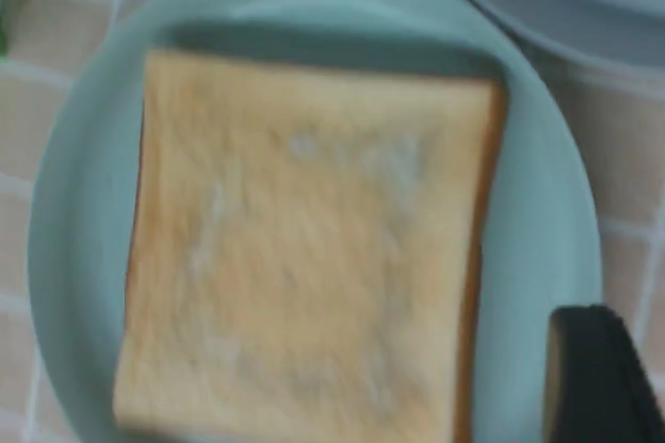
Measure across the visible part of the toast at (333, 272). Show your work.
Actual size ~ 11.4 cm
Endpoints: (130, 253), (477, 287)
Size in the image = sqrt((477 - 130)**2 + (287 - 253)**2) = 349 px
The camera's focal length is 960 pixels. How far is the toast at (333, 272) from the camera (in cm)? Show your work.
Depth = focal length * actual size / size in the image = 960 * 11.4 / 349 = 31.4 cm
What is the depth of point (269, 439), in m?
0.30
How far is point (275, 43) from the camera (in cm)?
32.0
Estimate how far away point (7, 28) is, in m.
0.36
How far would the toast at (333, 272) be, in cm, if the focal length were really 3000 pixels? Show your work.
Depth = focal length * actual size / size in the image = 3000 * 11.4 / 349 = 98.0 cm
